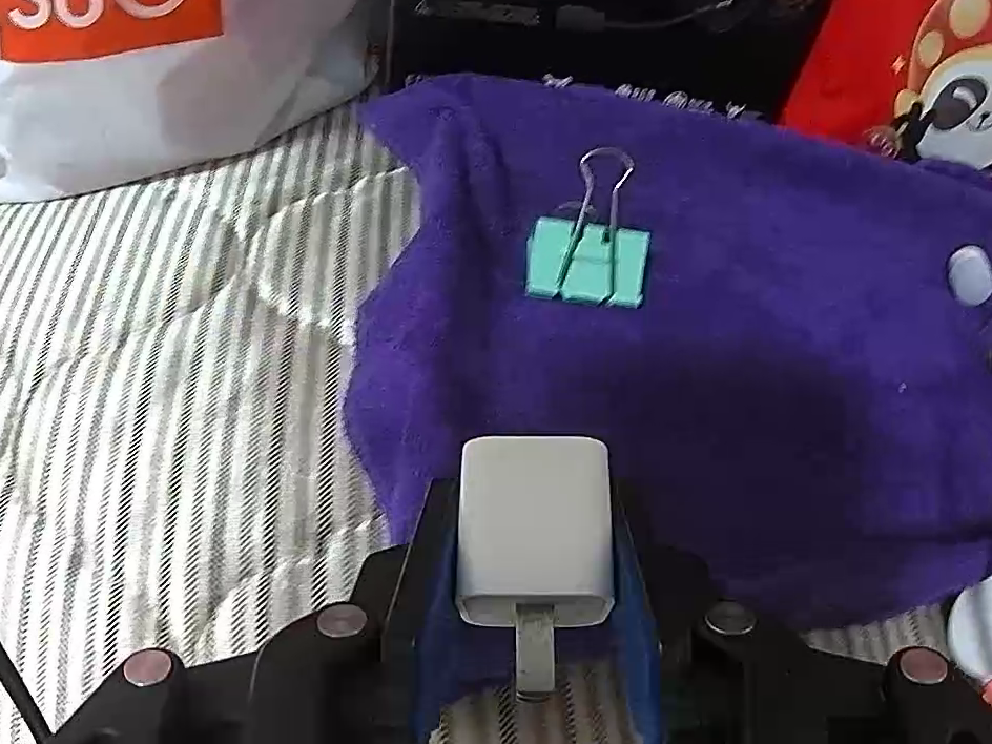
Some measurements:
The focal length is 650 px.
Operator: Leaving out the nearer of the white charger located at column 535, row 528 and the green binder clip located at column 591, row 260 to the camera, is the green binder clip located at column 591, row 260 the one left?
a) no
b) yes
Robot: b
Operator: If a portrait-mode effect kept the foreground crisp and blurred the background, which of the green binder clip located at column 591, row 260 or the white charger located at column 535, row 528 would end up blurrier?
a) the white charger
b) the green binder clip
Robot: b
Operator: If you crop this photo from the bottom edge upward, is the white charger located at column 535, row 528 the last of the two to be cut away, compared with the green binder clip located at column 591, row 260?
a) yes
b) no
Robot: b
